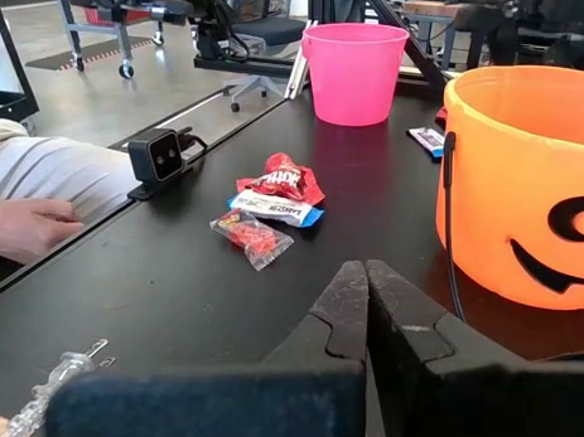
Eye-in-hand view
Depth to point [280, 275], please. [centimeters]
About 31.8 centimeters.

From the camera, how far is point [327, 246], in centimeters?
About 34.8 centimeters.

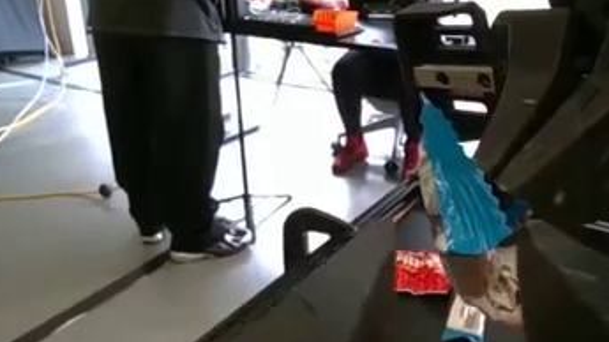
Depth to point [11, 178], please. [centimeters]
About 286.5 centimeters.

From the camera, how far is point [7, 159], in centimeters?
About 308.8 centimeters.

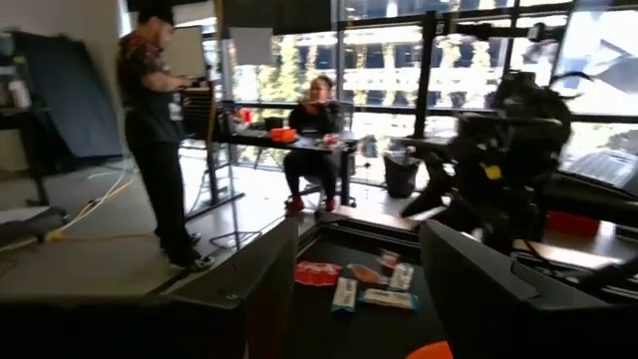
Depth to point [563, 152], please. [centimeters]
About 38.6 centimeters.

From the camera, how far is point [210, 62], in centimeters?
About 363.5 centimeters.

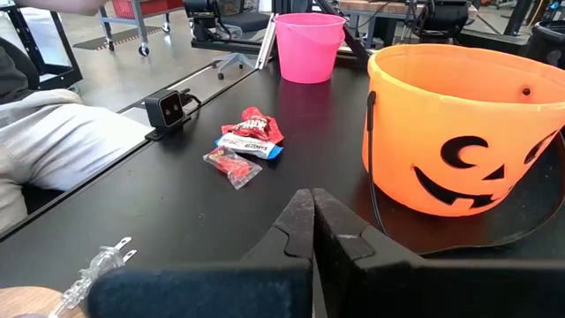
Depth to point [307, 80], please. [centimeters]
About 59.9 centimeters.

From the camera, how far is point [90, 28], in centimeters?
About 486.4 centimeters.

